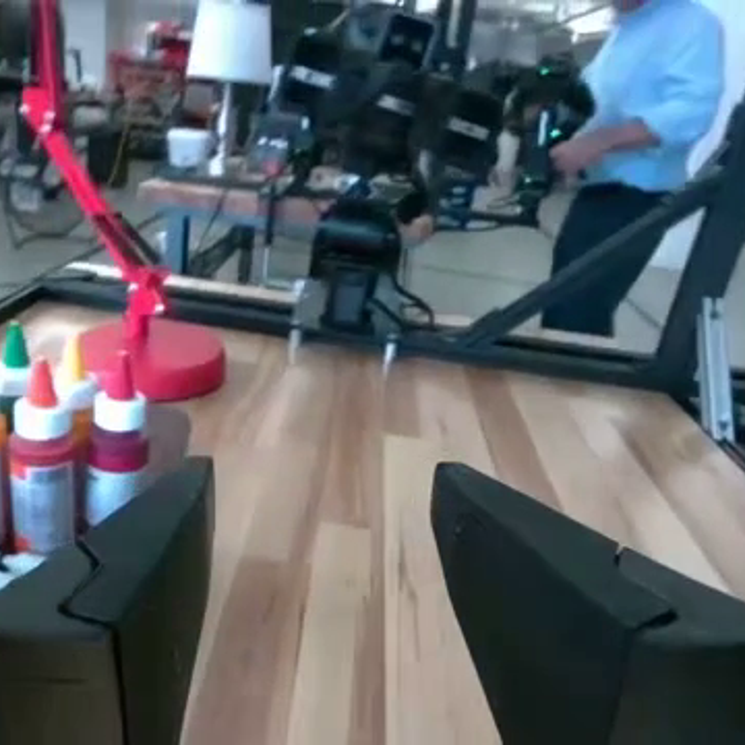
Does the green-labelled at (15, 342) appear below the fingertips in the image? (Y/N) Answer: N.
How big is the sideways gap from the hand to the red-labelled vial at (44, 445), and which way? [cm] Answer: For the red-labelled vial at (44, 445): 13.3 cm to the left.
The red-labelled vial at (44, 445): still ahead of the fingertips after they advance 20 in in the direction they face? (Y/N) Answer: N
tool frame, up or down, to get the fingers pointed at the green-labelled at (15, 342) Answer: In the gripper's own frame, the vertical direction toward the green-labelled at (15, 342) is down.
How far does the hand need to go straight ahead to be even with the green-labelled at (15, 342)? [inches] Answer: 11.0 in ahead.
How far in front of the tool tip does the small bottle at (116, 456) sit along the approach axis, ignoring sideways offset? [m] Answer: Something like 0.238 m.
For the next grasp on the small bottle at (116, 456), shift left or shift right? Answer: Left, that's it.
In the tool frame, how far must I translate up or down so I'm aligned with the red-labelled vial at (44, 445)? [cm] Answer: The up/down move of the end effector in its own frame that lines it up with the red-labelled vial at (44, 445) is 9.8 cm down.
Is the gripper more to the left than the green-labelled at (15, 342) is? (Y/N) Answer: N
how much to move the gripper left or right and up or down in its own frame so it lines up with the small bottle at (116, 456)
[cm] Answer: In the gripper's frame, pointing the fingers straight at the small bottle at (116, 456) calls for a shift of 9.9 cm to the left and 11.2 cm down.
